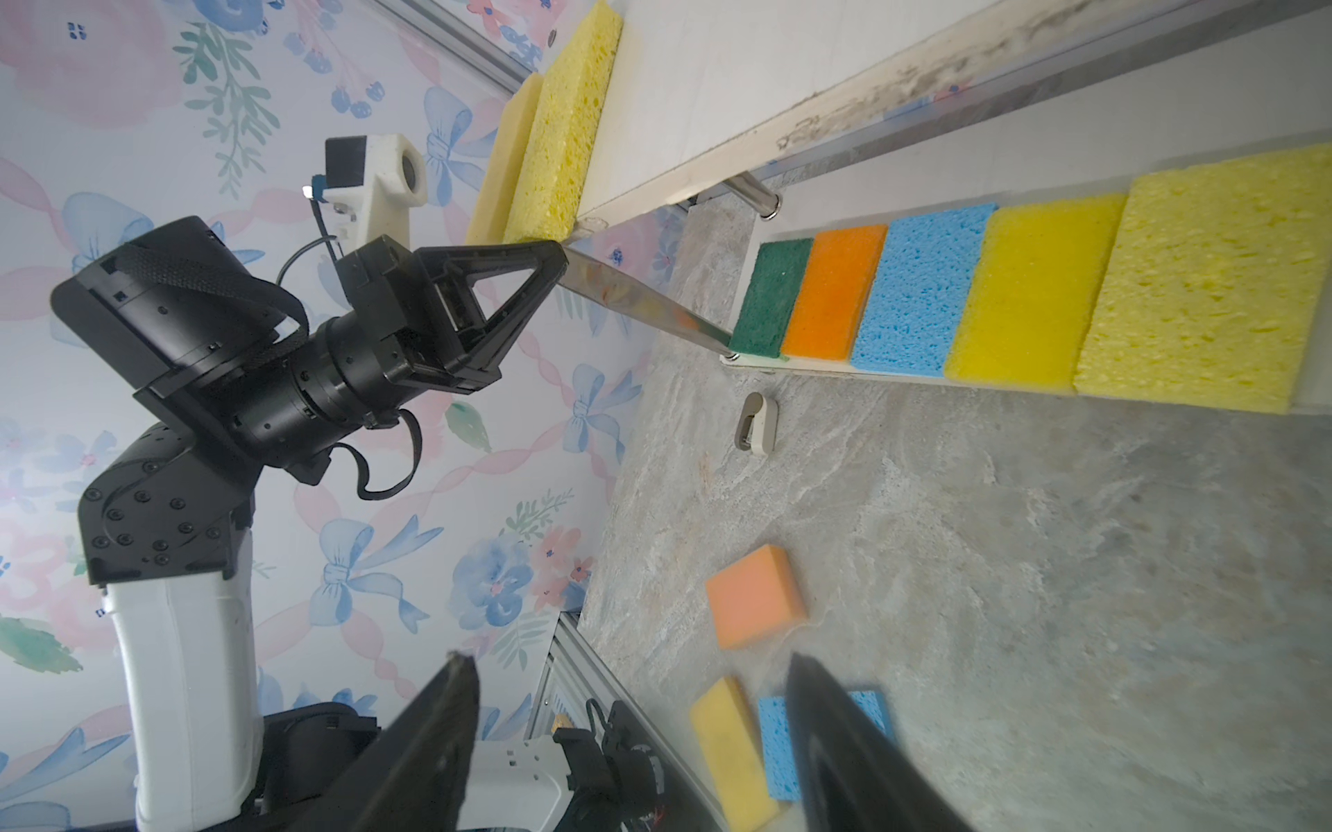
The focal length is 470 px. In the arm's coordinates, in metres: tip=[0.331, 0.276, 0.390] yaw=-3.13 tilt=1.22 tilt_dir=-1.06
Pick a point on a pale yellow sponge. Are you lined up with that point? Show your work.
Pale yellow sponge: pixel (557, 157)
Where the gripper would land if it went straight down: (1095, 683)
Gap right in the image: about -0.066 m
Gap up in the image: about 0.241 m
Image right, in the arm's axes = (cos(yaw), sin(yaw)) = (cos(-3.13), sin(-3.13)) = (-1.000, -0.012)
Image up, in the arm's axes = (-sin(yaw), cos(yaw)) = (0.012, -1.000)
Move = gap right * image right + gap up * image up = -0.066 * (-1.000, -0.012) + 0.241 * (0.012, -1.000) = (0.069, -0.240) m
Target = tip + move = (0.331, 0.276) + (0.069, -0.240) = (0.400, 0.036) m
Distance to move = sqrt(0.069^2 + (-0.240)^2) = 0.250 m
Lined up (within 0.02 m)? 0.250 >= 0.02, so no
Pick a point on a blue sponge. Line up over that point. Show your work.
Blue sponge: pixel (932, 249)
Where the gripper would land if it went straight down: (1095, 683)
Gap right in the image: about 0.025 m (measured parallel to the ground, though from here the point appears left of the landing spot)
Gap up in the image: about 0.279 m
Image right, in the arm's axes = (cos(yaw), sin(yaw)) = (cos(-3.13), sin(-3.13)) = (-1.000, -0.012)
Image up, in the arm's axes = (-sin(yaw), cos(yaw)) = (0.012, -1.000)
Move = gap right * image right + gap up * image up = 0.025 * (-1.000, -0.012) + 0.279 * (0.012, -1.000) = (-0.022, -0.279) m
Target = tip + move = (0.331, 0.276) + (-0.022, -0.279) = (0.309, -0.003) m
Distance to move = sqrt((-0.022)^2 + (-0.279)^2) = 0.280 m
Already lined up (within 0.02 m)? 0.280 >= 0.02, so no
